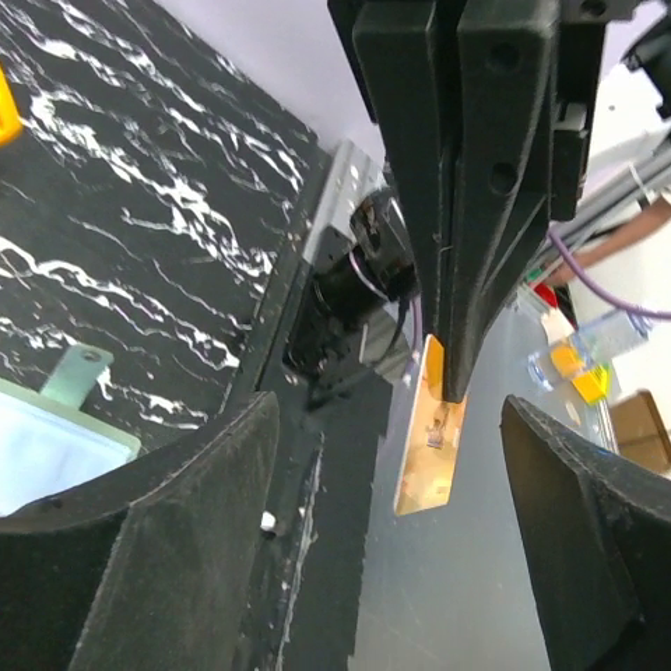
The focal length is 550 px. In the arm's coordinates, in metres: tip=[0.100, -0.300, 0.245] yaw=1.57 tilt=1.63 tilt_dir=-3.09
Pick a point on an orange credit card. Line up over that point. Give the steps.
Orange credit card: at (435, 425)
Going straight down, the gripper lands at: (86, 610)
Gap right in the picture ≈ 0.036 m
Gap up in the picture ≈ 0.020 m
Picture right, in the arm's axes = (cos(yaw), sin(yaw)) = (cos(1.57), sin(1.57)) = (0.001, 1.000)
Picture up, in the arm's axes = (-sin(yaw), cos(yaw)) = (-1.000, 0.001)
Move = gap right × picture right + gap up × picture up = 0.036 × (0.001, 1.000) + 0.020 × (-1.000, 0.001) = (-0.020, 0.036) m
Goal = tip + move = (0.100, -0.300) + (-0.020, 0.036) = (0.080, -0.264) m
Distance to move = √((-0.020)² + 0.036²) = 0.041 m
Lined up before the move (within 0.02 m)? 0.041 ≥ 0.02, so no
